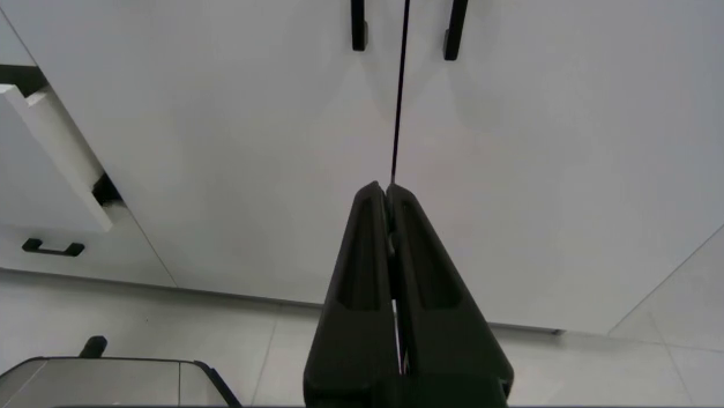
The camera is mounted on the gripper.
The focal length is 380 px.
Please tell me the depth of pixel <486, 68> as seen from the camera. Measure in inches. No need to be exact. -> Approx. 13 in
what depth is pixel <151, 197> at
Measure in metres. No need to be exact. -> Approx. 0.53 m
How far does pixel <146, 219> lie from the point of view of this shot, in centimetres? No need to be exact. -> Approx. 58 cm
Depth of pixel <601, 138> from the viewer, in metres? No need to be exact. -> Approx. 0.38 m
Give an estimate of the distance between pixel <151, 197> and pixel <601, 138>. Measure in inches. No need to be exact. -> Approx. 22 in
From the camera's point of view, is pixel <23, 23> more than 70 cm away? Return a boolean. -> False
